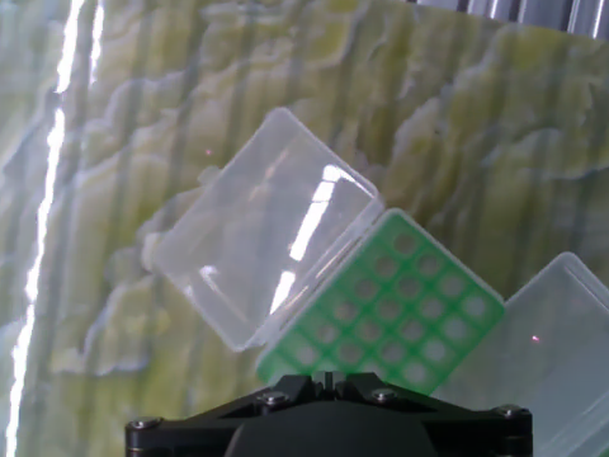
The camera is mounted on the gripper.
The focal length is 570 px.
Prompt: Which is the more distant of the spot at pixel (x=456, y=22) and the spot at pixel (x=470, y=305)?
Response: The spot at pixel (x=456, y=22).

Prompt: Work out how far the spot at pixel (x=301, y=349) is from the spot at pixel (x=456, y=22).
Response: Around 10.9 inches.

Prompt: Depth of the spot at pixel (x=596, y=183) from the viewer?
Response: Around 17.0 inches.

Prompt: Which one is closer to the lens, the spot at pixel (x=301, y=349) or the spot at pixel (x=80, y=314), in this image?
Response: The spot at pixel (x=301, y=349).

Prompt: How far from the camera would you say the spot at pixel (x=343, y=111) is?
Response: Around 17.4 inches.

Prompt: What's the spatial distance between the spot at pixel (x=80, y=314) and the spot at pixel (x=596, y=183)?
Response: Around 16.5 inches.

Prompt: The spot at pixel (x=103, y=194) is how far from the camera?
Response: Around 18.2 inches.

